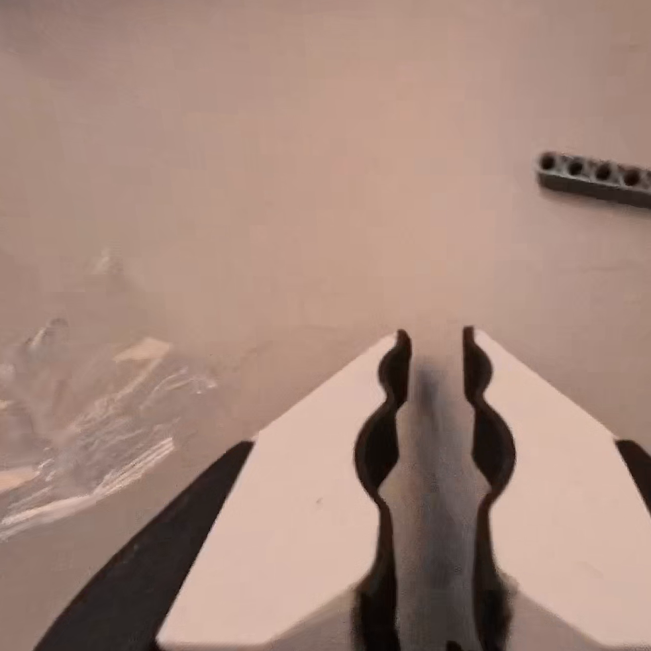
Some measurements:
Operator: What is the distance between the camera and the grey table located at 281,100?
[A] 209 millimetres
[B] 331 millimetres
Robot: [A]
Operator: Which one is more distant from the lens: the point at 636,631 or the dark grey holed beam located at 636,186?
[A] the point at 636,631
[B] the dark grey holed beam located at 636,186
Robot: [B]
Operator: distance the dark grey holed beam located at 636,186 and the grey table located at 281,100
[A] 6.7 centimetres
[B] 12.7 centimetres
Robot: [B]
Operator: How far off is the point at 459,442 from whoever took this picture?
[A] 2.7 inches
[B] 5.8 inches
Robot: [B]
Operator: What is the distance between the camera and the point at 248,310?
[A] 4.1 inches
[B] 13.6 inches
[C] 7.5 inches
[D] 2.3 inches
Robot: [C]
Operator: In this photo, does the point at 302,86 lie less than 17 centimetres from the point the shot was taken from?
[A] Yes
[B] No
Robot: [B]
